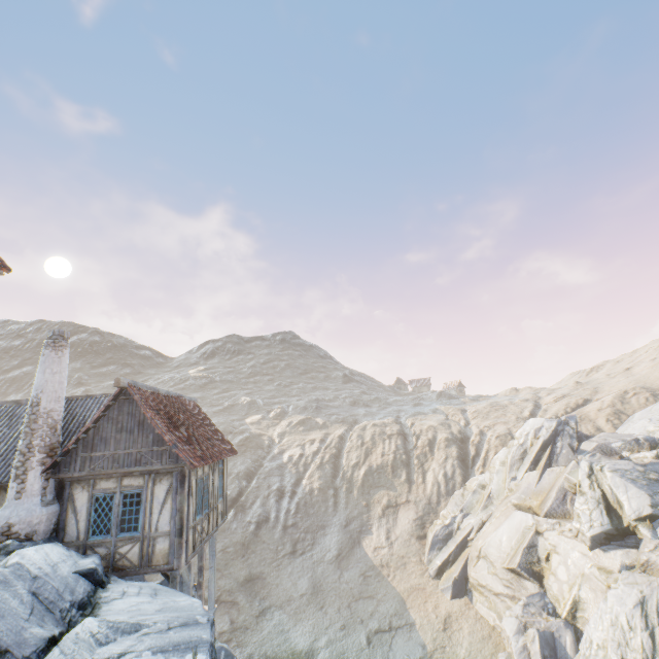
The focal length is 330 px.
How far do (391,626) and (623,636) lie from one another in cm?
1286

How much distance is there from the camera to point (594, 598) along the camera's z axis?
17219mm

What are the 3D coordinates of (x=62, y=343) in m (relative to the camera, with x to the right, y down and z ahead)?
(-9.69, 0.50, 11.95)

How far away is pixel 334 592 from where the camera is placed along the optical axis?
25.3m

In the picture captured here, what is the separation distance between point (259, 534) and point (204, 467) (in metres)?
23.8

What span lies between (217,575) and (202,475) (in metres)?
21.0

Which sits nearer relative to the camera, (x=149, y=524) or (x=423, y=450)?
(x=149, y=524)

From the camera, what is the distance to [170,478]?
1116 centimetres

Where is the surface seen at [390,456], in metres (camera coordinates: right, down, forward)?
(7.93, 16.46, 42.66)

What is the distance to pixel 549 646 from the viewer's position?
16.6m

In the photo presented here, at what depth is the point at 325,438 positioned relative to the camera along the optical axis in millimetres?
52281

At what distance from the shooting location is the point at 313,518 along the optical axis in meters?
34.0

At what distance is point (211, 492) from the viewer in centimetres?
1401

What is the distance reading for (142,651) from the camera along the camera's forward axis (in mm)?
6047

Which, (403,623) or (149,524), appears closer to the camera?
(149,524)

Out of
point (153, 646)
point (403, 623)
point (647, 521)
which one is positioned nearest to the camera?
point (153, 646)

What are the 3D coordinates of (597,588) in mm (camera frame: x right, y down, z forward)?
(14182, 13693, 17422)

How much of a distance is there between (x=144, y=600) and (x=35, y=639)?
2.44 meters

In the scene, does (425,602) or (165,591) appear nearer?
(165,591)

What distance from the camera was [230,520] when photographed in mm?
33594

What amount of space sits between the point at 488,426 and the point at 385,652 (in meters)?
32.0

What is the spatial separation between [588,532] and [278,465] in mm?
33371

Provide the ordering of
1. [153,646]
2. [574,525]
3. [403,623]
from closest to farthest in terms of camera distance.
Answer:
[153,646]
[574,525]
[403,623]
